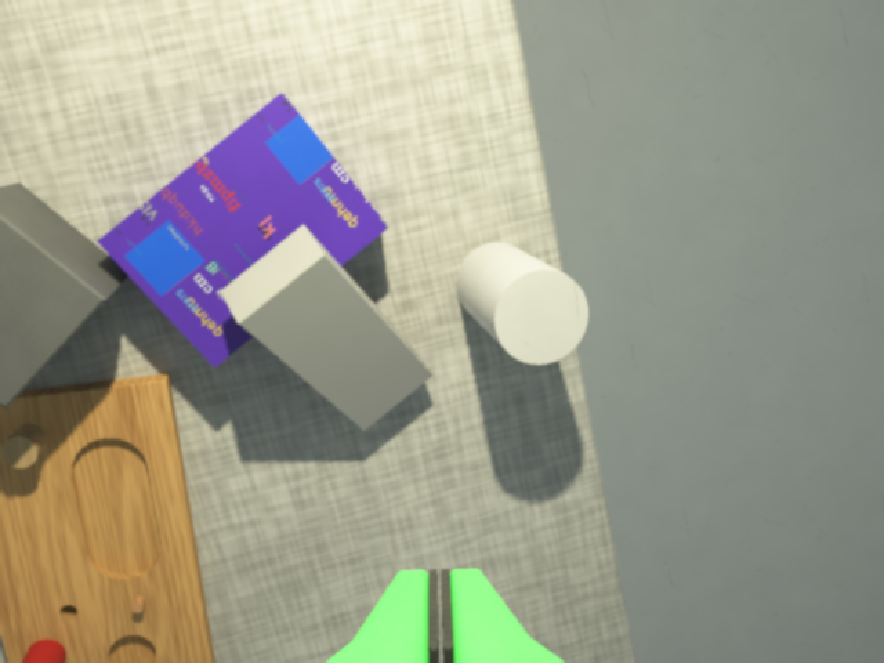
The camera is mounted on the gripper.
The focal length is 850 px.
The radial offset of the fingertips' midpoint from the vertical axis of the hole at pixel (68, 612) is 8 inches.
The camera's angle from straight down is 18 deg.
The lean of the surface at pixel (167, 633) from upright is 90 deg.
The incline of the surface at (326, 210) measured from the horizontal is 0 deg.
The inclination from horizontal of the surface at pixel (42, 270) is 0 deg.
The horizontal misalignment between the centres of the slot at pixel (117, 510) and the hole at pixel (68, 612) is 2 inches.
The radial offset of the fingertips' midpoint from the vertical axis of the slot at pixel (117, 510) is 5 inches.
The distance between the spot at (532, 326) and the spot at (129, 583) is 9 inches.
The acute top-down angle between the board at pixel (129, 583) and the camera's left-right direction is 86 deg.
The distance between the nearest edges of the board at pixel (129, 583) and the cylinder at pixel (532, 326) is 6 inches.
